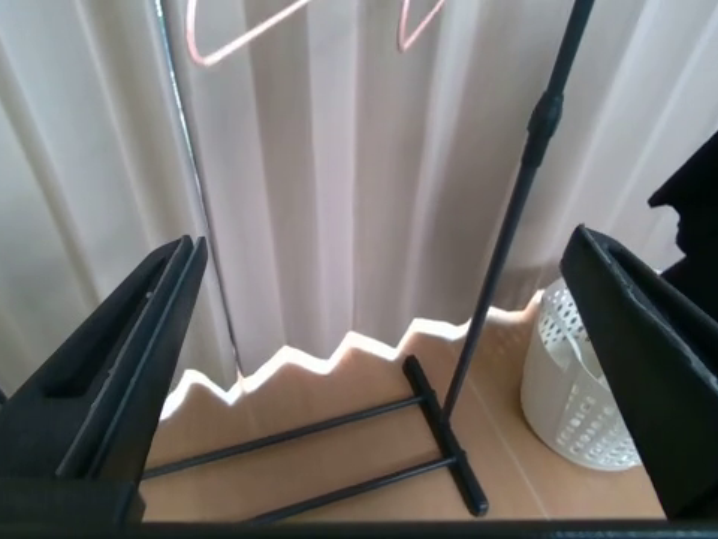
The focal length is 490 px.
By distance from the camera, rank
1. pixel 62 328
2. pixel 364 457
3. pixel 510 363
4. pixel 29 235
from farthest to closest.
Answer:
1. pixel 510 363
2. pixel 364 457
3. pixel 62 328
4. pixel 29 235

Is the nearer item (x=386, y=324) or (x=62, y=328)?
(x=62, y=328)

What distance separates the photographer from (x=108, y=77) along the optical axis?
673 millimetres

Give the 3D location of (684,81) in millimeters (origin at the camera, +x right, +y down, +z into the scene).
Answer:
(678, -393, 1033)

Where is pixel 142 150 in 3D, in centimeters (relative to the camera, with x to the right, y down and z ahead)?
(-33.8, -18.6, 75.5)

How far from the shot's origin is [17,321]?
34.96 inches

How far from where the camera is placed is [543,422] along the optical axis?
112.0 cm

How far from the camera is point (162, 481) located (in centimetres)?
105.9

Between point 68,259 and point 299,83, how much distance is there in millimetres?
509

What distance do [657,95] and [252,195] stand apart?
0.865m

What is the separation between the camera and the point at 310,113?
2.590 feet

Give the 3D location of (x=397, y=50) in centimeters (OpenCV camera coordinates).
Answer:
(5.9, -35.0, 78.1)

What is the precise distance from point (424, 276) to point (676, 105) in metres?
0.669

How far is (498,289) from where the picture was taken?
54.88 inches

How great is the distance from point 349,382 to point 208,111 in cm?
78.7

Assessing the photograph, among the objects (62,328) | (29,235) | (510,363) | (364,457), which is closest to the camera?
(29,235)

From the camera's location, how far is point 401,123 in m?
0.875

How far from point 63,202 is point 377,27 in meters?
0.561

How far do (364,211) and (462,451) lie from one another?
1.927 ft

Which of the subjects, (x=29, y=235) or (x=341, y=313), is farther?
(x=341, y=313)

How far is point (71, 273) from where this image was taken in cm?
86.9

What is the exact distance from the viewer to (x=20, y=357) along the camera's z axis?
3.155 ft

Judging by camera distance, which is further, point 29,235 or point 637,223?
point 637,223
